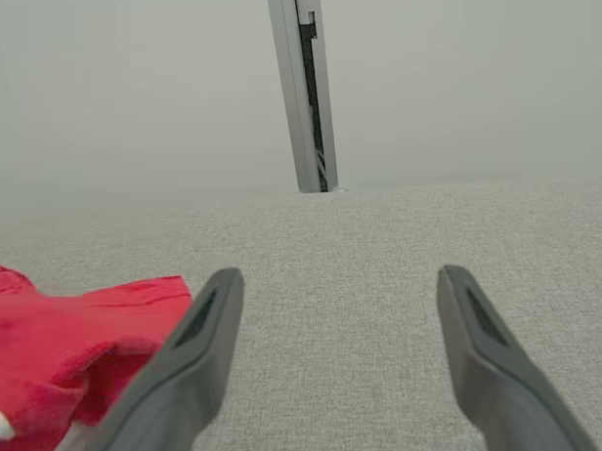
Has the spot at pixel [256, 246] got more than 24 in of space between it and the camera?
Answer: No.
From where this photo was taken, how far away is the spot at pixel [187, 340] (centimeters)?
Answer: Approximately 8.7 cm.
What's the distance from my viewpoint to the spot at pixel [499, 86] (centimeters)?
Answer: Approximately 67.9 cm.
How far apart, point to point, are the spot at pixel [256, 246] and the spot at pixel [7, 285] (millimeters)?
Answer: Approximately 163 mm.
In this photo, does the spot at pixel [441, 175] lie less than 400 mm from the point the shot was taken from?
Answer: No.
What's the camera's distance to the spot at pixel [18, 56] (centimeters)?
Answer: Approximately 72.3 cm.
